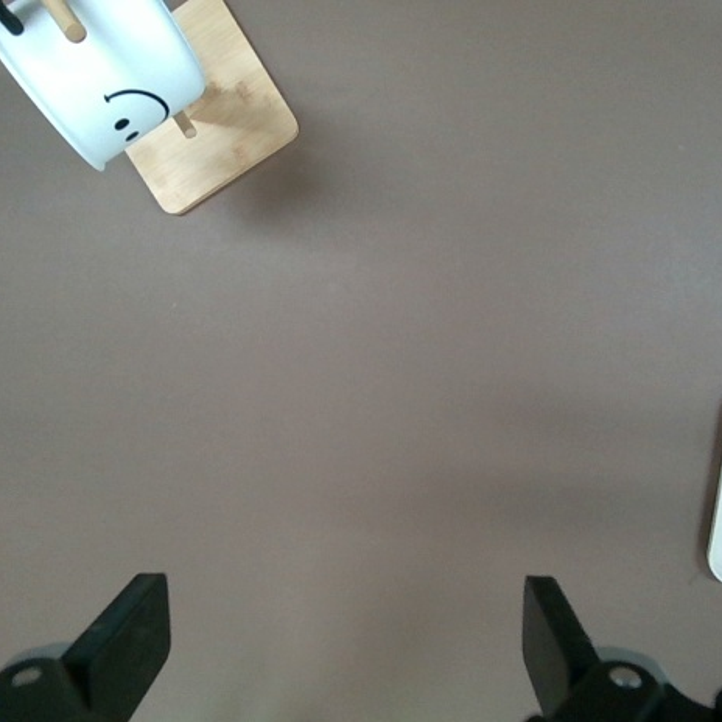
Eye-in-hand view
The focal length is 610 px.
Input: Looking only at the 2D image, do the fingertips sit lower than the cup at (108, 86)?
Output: Yes
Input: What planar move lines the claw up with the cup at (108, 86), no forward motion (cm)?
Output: 14.1 centimeters to the left, 20.8 centimeters up
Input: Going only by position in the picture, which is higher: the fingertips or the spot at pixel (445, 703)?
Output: The fingertips
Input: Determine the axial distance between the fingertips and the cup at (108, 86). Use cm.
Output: Approximately 18.1 centimeters
